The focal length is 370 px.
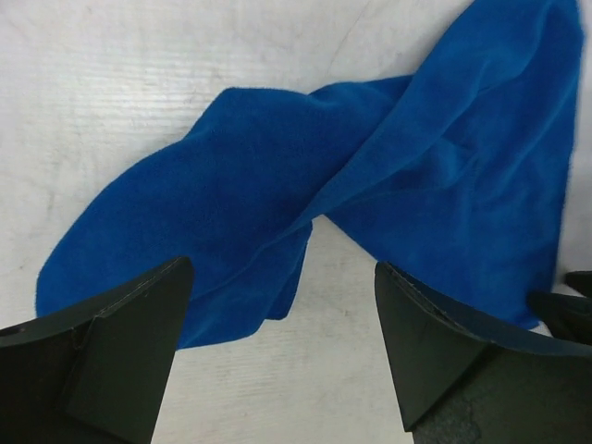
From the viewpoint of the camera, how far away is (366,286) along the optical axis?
0.933 ft

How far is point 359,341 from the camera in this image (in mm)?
298

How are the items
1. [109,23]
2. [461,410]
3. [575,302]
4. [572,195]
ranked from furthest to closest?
[572,195] > [575,302] > [109,23] > [461,410]

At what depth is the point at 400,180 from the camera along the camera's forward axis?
9.90 inches

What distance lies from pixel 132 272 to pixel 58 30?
145 mm

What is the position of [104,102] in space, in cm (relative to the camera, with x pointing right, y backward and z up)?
(-11.4, -21.7, 7.5)

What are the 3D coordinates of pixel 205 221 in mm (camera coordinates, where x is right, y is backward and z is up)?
(-55, -227, 3)

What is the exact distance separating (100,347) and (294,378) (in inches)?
9.43

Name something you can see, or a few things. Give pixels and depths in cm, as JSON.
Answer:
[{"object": "towel", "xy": [277, 166], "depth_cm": 22.8}]

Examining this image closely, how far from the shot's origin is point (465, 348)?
70 millimetres

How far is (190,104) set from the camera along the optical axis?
22.6cm

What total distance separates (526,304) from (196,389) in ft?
0.944

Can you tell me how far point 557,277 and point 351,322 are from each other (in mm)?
190

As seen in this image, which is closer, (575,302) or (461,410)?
(461,410)

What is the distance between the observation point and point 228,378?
28.5 centimetres

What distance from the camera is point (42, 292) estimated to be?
0.219 meters

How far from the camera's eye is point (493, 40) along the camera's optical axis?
0.241 metres

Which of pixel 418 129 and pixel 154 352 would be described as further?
pixel 418 129
